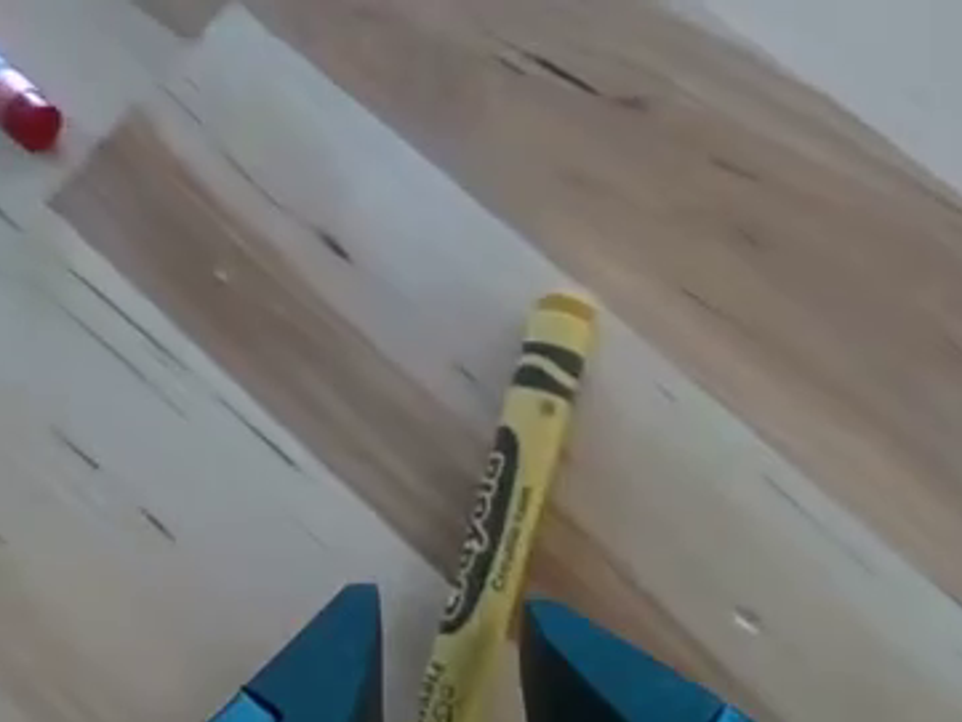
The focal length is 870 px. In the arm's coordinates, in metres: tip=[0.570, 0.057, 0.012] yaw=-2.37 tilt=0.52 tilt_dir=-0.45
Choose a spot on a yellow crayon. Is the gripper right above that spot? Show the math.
Yellow crayon: pixel (475, 576)
Going straight down, the gripper lands at: (479, 627)
Error right in the image ≈ -0.001 m
Error up in the image ≈ 0.006 m
Image right, in the arm's axes = (cos(yaw), sin(yaw)) = (cos(-2.37), sin(-2.37)) = (-0.717, -0.697)
Image up, in the arm's axes = (-sin(yaw), cos(yaw)) = (0.697, -0.717)
Move = error right × image right + error up × image up = -0.001 × (-0.717, -0.697) + 0.006 × (0.697, -0.717) = (0.005, -0.004) m
New position = tip + move = (0.570, 0.057) + (0.005, -0.004) = (0.575, 0.053) m
Length of the move = √(0.005² + (-0.004)²) = 0.006 m
Lined up (within 0.02 m)? 0.006 < 0.02, so yes
